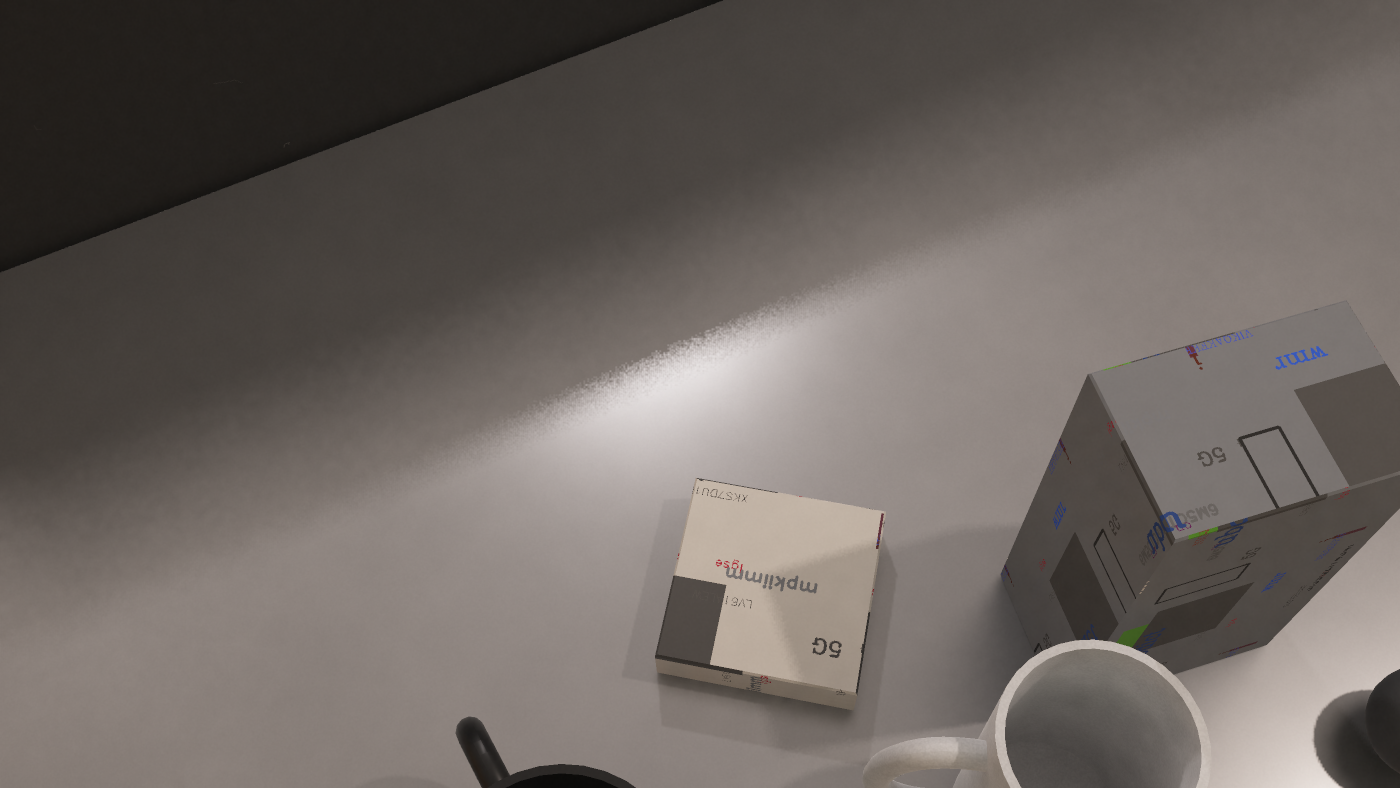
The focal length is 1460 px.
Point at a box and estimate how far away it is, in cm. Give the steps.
Pixel: (772, 593)
Opposite edges: (673, 575), (870, 611)
Span in pixels = sqrt((870 - 673)^2 + (611 - 575)^2) = 200 px
Actual span ≈ 7.8 cm
Distance = focal length * actual span / span in pixels = 1460 * 7.8 / 200 = 56.9 cm
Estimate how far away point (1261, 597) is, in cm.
51.0
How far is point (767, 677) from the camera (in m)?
0.557
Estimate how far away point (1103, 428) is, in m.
0.450
